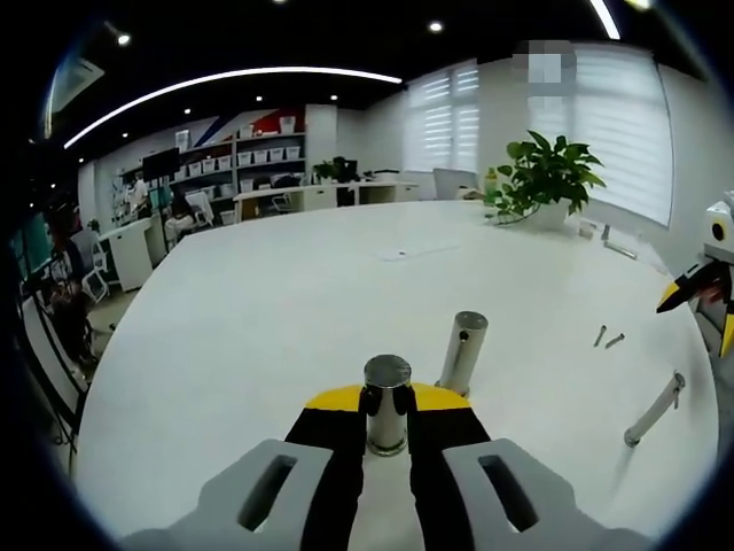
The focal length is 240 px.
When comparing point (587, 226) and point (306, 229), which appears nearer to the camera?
point (306, 229)

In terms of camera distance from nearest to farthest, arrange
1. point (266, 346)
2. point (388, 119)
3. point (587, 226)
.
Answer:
point (266, 346)
point (587, 226)
point (388, 119)

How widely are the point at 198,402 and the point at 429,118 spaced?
3952 mm

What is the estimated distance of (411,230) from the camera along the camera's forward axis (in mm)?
582

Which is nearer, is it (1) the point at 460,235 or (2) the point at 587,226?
(1) the point at 460,235

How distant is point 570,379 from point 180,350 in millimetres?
361

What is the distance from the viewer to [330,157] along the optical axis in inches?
178.69

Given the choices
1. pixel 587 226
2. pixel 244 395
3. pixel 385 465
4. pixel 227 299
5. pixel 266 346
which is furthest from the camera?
pixel 587 226

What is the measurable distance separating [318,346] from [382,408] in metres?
0.117

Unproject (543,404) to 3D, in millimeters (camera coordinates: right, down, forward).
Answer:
(118, 91, 133)

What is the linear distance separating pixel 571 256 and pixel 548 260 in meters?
0.114

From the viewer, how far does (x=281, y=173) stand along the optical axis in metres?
4.153

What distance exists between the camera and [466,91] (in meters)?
2.339

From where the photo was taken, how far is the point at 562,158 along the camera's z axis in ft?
1.946

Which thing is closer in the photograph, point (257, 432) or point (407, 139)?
point (257, 432)

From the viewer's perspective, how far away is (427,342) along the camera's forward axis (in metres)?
0.207

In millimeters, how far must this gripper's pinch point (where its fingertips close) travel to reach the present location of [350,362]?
75

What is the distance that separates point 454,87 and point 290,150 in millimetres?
3222

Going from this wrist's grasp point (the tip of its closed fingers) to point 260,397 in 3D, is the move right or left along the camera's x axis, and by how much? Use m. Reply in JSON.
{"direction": "left", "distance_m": 0.090}

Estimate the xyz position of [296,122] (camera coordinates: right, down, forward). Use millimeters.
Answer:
(-1770, -3258, 4004)

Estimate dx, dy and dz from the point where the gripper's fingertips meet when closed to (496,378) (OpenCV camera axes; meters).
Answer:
(0.085, 0.018, 0.048)

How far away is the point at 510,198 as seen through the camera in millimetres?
689

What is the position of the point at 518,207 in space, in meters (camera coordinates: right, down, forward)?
(0.418, -0.224, 0.636)

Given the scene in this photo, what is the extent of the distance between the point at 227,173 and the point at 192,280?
4.676m

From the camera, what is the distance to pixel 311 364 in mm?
180

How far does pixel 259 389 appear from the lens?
15.0 centimetres

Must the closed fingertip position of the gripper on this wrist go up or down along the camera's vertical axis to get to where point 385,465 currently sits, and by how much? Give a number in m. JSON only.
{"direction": "down", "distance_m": 0.044}
